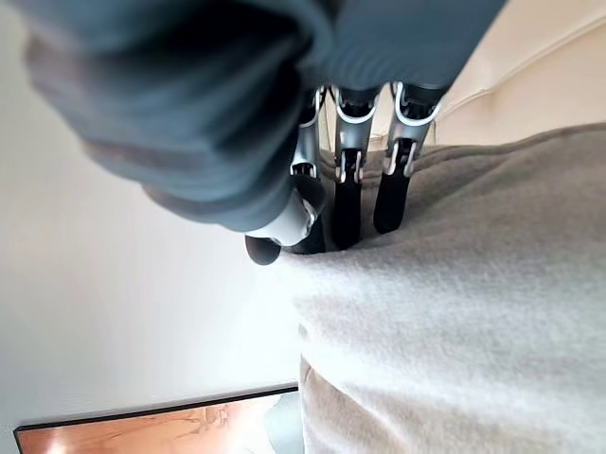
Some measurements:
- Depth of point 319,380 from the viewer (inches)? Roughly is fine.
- 6 inches.
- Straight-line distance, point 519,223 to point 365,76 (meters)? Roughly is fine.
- 0.08 meters.
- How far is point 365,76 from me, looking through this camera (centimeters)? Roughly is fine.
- 7 centimeters.
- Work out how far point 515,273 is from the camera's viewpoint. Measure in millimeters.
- 102 millimeters.
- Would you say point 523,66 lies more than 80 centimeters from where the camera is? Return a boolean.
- False
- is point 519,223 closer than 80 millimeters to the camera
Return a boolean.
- False
